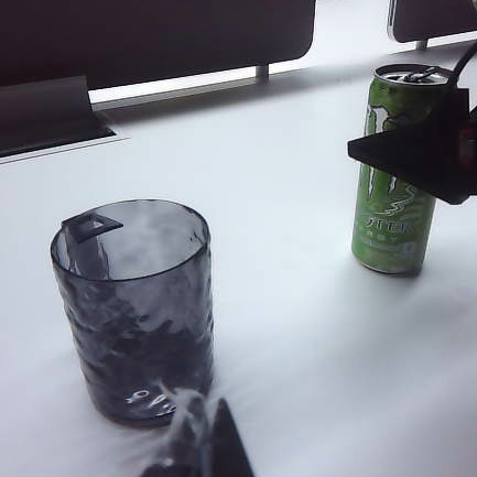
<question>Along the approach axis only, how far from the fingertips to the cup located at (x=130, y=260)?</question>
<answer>17.9 cm.</answer>
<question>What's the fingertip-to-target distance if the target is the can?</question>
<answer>27.6 cm.</answer>
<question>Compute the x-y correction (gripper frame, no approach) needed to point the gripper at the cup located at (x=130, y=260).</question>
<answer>Left by 6.6 cm, down by 8.4 cm.</answer>
